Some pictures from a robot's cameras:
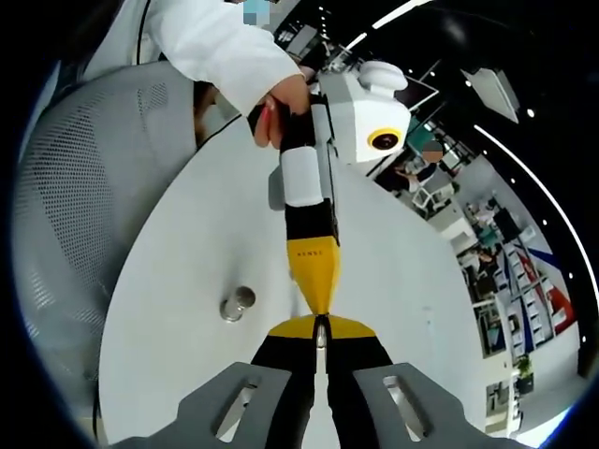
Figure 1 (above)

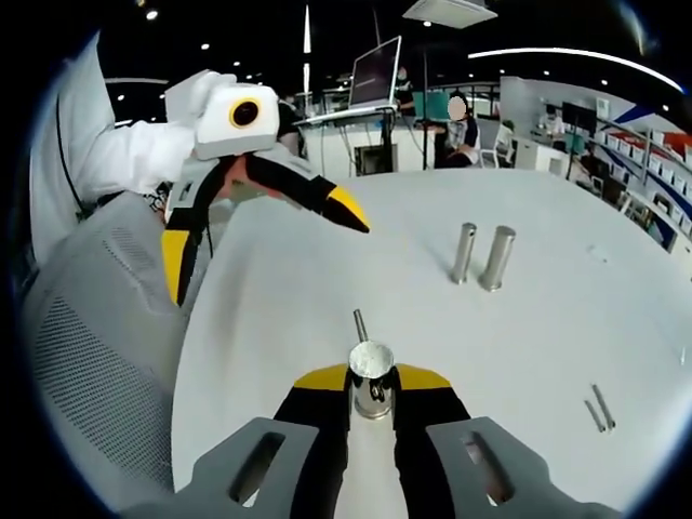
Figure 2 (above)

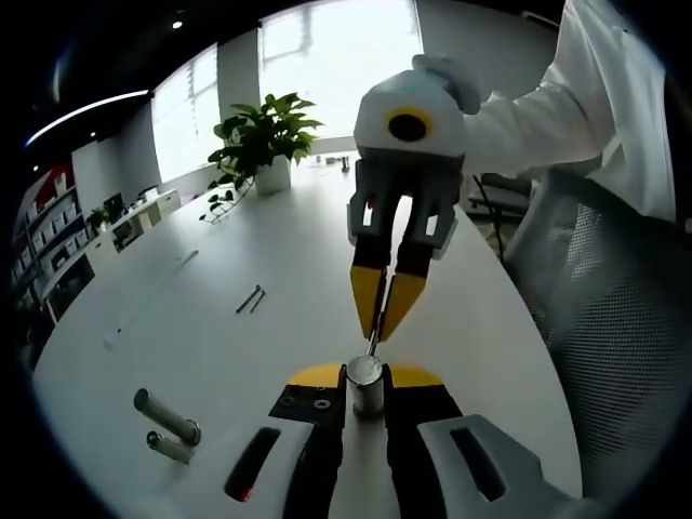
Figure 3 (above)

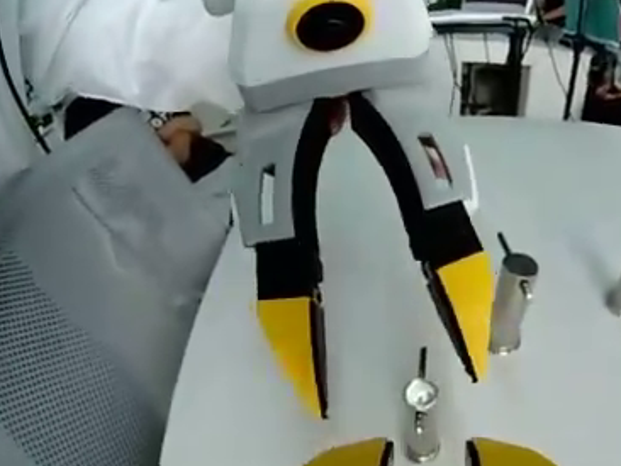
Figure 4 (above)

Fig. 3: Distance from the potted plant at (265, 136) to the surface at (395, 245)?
0.597 m
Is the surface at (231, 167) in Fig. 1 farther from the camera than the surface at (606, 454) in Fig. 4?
yes
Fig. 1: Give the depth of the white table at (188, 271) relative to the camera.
0.186 m
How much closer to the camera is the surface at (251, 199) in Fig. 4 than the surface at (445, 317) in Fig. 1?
0.314 m
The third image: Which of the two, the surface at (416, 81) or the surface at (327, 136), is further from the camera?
the surface at (327, 136)
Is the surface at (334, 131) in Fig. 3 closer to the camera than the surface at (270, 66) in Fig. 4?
no
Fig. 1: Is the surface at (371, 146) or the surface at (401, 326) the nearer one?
the surface at (371, 146)
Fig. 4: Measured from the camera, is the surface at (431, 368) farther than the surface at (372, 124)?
yes
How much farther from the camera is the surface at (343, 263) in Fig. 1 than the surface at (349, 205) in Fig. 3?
0.179 m
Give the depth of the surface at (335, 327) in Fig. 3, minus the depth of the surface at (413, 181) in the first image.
-1.893 m
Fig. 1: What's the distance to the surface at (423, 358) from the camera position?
0.307 m
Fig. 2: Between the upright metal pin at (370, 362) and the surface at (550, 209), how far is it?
0.526 m
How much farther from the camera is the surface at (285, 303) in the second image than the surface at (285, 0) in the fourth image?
0.113 m
